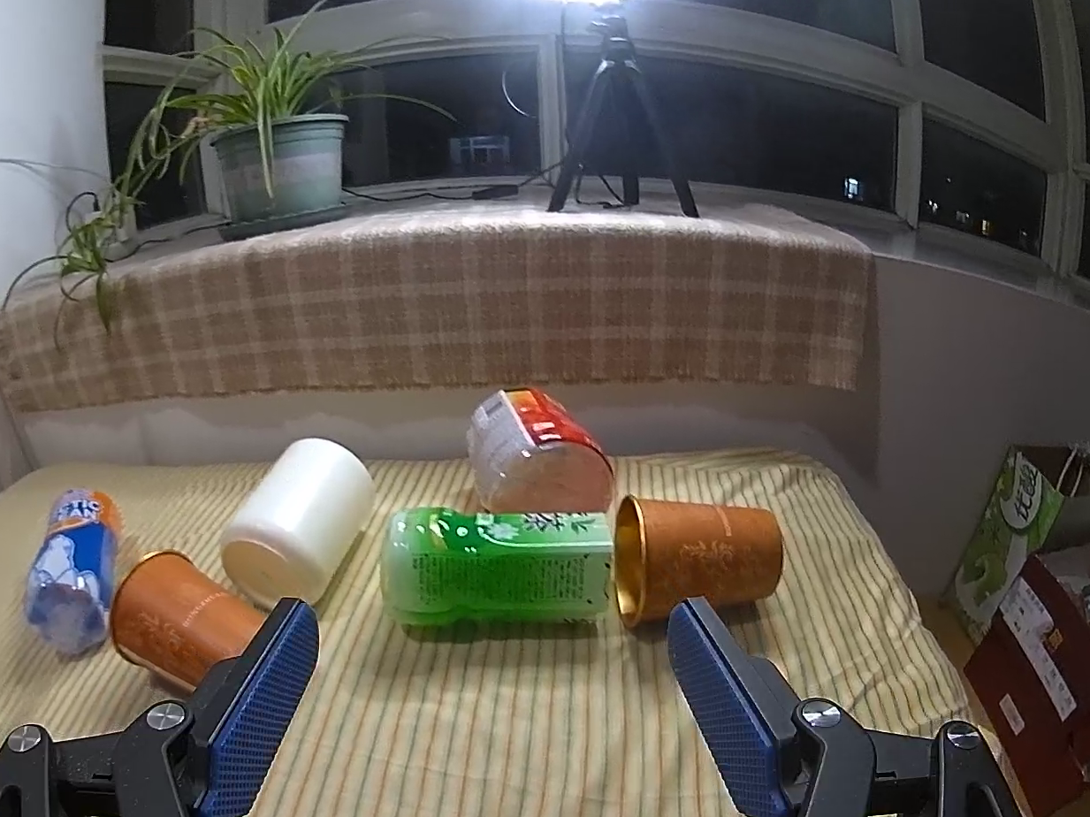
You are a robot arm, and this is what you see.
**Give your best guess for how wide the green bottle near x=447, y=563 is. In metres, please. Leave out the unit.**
0.054

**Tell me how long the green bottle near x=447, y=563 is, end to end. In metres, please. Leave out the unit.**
0.113

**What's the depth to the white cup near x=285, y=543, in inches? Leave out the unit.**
10.8

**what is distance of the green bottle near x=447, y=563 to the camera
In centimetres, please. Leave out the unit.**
26.0

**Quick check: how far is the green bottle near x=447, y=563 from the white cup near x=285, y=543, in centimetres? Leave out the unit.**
9.0

